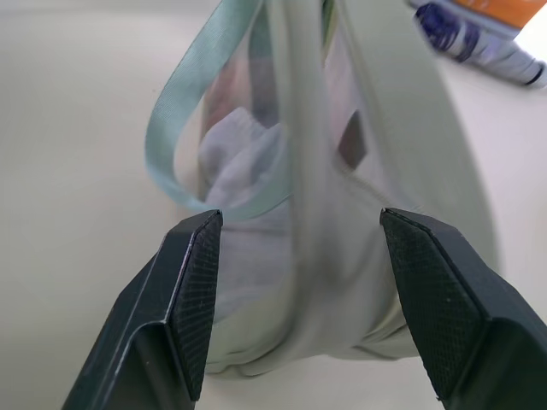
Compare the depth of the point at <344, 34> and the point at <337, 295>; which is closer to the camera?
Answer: point at <337, 295>
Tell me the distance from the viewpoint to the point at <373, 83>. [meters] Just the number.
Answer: 0.124
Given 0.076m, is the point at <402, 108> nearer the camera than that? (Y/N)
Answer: N
